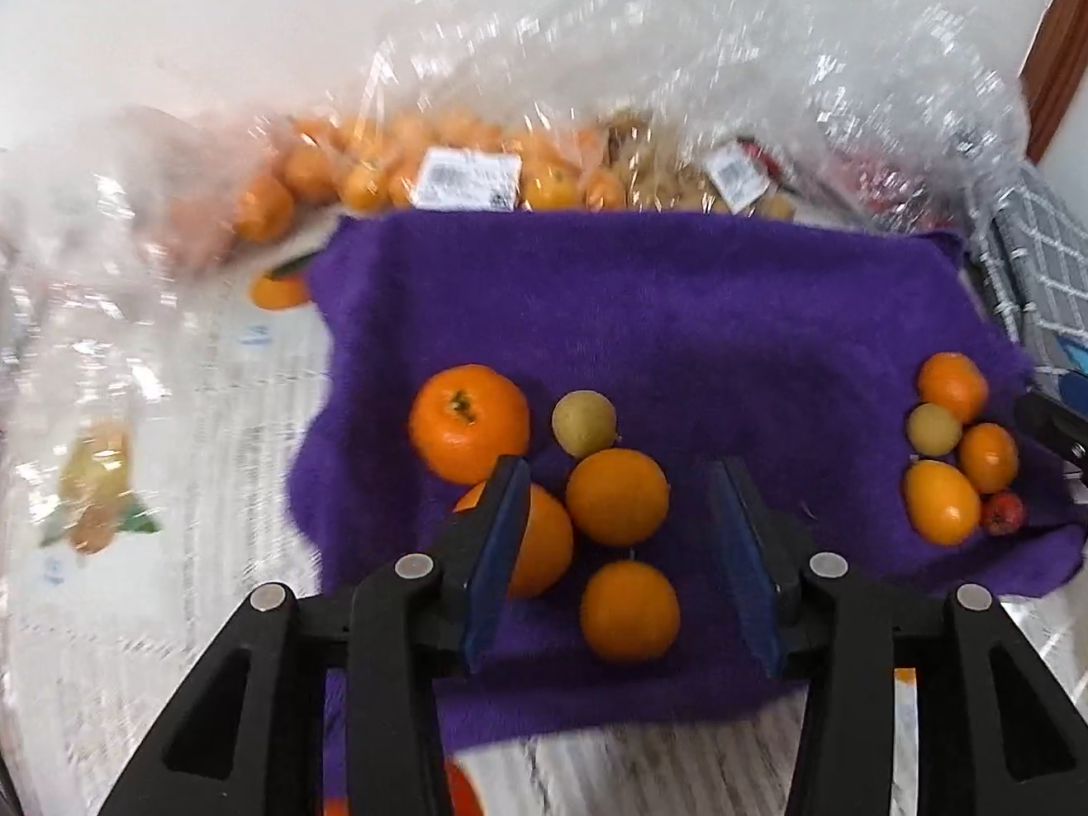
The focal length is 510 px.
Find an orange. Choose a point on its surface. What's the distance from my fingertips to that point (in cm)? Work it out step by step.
Where the fingertips would meet: at (619, 471), depth ≈ 13.1 cm
Orange: at (617, 495), depth ≈ 15.7 cm
Ahead = object depth - fingertip depth = 15.7 - 13.1 = 2.6 cm
Right of the fingertips ≈ -0.1 cm
Down from the fingertips ≈ 1.5 cm
Total distance = √(ahead² + right² + down²) = √(2.6² + (-0.1)² + 1.5²) = 3.0 cm
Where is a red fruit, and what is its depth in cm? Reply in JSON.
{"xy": [1002, 514], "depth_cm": 18.4}
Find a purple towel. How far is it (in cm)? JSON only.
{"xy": [773, 345], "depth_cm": 24.5}
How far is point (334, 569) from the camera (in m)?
0.119
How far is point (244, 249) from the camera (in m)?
0.227
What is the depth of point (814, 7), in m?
0.257
